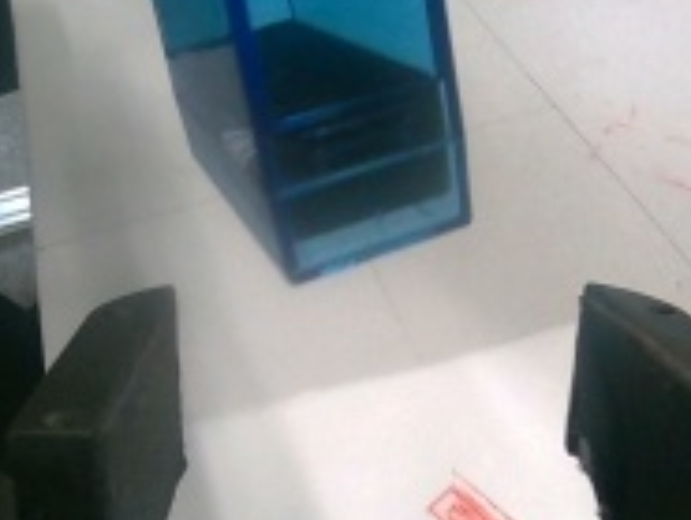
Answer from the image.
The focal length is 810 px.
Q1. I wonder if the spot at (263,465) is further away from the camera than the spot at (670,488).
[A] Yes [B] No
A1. A

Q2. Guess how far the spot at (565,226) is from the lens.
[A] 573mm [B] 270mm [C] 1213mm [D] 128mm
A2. B

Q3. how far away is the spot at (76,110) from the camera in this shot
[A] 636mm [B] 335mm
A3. B

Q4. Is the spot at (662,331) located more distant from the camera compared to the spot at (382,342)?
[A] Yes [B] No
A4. B

